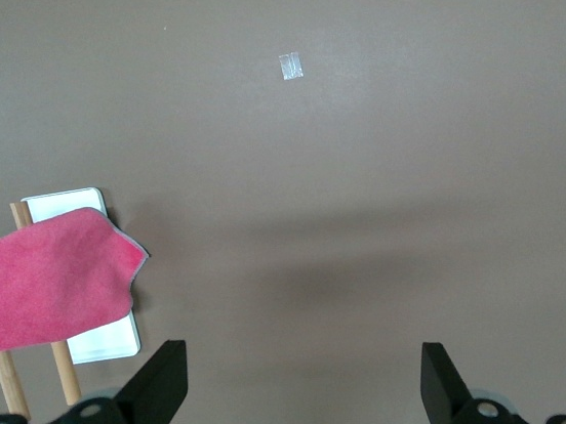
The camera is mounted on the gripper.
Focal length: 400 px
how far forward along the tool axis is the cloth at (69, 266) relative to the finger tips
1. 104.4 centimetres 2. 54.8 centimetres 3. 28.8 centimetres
3. 28.8 centimetres
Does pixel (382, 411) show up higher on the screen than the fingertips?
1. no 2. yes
1. no
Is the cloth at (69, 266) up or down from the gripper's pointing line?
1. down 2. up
1. down
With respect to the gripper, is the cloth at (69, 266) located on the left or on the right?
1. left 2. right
1. left
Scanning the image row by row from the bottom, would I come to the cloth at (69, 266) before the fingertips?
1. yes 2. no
2. no
